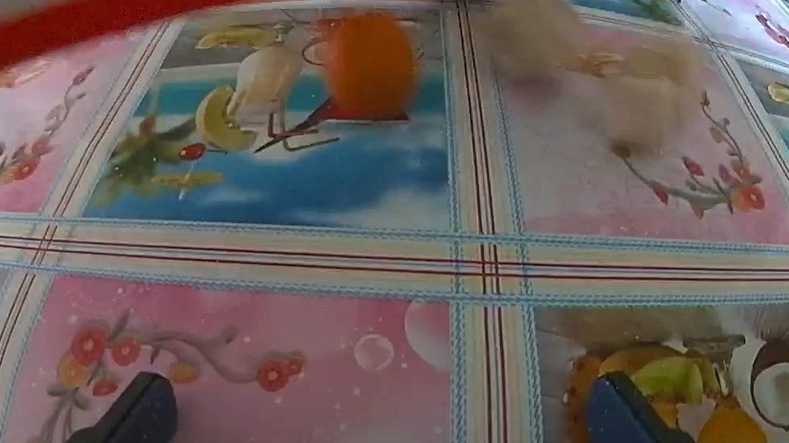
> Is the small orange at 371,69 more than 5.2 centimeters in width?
no
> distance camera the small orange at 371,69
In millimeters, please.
156
